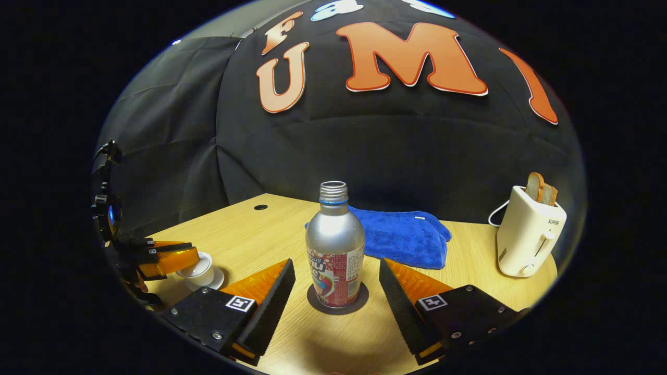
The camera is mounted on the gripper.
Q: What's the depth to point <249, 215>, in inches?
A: 19.7
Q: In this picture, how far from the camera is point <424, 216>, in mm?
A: 389
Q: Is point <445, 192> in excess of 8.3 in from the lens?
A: Yep.
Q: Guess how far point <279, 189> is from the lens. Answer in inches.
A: 25.8
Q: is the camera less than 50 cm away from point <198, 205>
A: Nope.
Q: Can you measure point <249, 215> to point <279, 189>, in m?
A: 0.195
